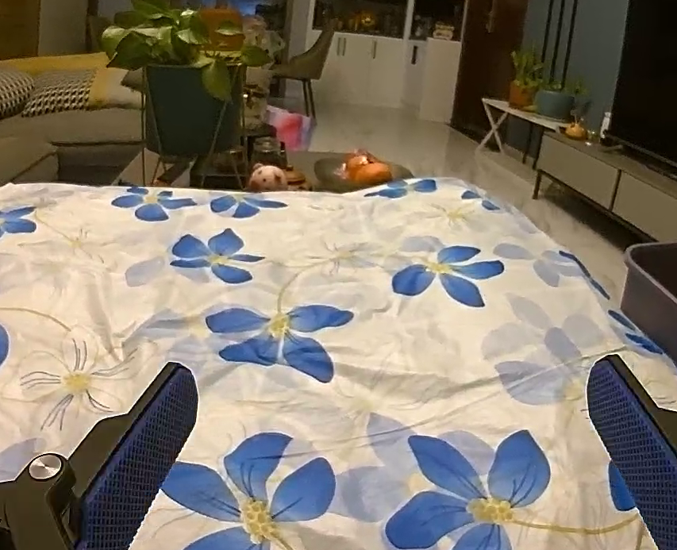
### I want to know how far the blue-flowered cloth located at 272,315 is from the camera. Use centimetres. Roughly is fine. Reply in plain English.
Measured from the camera, the blue-flowered cloth located at 272,315 is 36 centimetres away.

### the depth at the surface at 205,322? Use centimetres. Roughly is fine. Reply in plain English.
The surface at 205,322 sits 34 centimetres from the camera.

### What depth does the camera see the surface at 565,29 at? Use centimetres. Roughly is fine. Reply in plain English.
From the lens, the surface at 565,29 is about 266 centimetres away.

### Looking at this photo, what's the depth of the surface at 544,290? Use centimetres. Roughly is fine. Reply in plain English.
The camera is separated from the surface at 544,290 by 38 centimetres.

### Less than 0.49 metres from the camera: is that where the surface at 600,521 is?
yes

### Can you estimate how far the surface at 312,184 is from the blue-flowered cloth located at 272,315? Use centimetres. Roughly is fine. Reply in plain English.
Measured in 3D, the distance from the blue-flowered cloth located at 272,315 to the surface at 312,184 is 72 centimetres.

